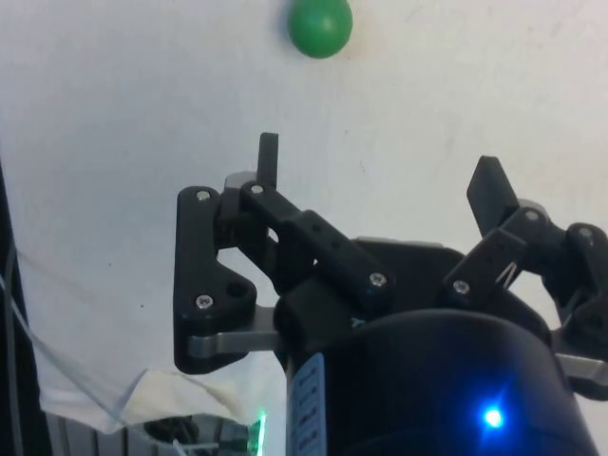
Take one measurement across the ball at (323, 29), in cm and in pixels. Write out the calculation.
True span ≈ 4.1 cm
Endpoints: (288, 29), (351, 29)
Span in pixels = 351 − 288 = 63 px
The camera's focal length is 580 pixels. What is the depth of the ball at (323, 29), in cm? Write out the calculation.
Distance = focal length × true span ÷ span in pixels = 580 × 4.1 ÷ 63 = 37.7 cm
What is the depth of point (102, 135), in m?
0.47
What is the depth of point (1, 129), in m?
0.47
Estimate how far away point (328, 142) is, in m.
0.46
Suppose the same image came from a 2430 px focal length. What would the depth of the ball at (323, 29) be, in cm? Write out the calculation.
Distance = focal length × true span ÷ span in pixels = 2430 × 4.1 ÷ 63 = 158.1 cm
